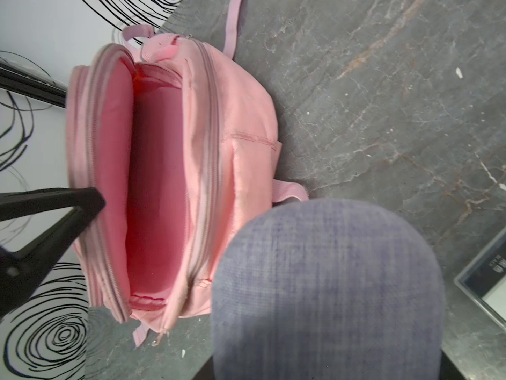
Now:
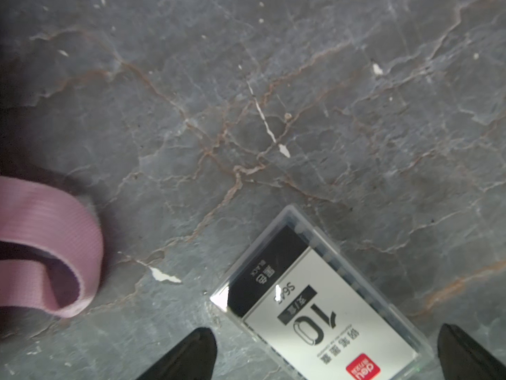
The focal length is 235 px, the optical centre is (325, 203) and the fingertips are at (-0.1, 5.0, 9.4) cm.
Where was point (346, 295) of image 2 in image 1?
out of view
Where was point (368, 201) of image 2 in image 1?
out of view
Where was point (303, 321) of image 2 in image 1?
out of view
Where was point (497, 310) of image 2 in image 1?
out of view
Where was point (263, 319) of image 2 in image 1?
[500, 300]
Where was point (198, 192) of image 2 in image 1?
[440, 217]
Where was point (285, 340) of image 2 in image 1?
out of view
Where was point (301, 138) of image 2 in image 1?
out of view
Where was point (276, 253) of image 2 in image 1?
out of view
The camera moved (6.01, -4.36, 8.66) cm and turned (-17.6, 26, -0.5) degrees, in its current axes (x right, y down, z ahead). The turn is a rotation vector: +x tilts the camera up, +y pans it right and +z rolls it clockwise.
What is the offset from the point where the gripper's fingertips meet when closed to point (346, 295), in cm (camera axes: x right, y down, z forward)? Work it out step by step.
In image 1: out of view, so can't triangulate
Depth ~ 10.1 cm
Right of the camera ~ 0.9 cm
Down from the camera ~ 3.7 cm
Offset = (right, down, depth) - fingertips = (0.9, 3.7, 10.1) - (-0.1, 5.0, 9.4) = (1.0, -1.3, 0.7) cm
Between the fingers? maybe
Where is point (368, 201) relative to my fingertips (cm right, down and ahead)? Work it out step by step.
In image 1: out of view, so can't triangulate
Depth ~ 10.3 cm
Right of the camera = (x - centre x) * depth / focal length = (368 - 325) * 10.3 / 235 = 1.9 cm
Down from the camera = (y - centre y) * depth / focal length = (201 - 203) * 10.3 / 235 = -0.1 cm
Offset = (right, down, depth) - fingertips = (1.9, -0.1, 10.3) - (-0.1, 5.0, 9.4) = (2.0, -5.1, 0.9) cm
Between the fingers? no
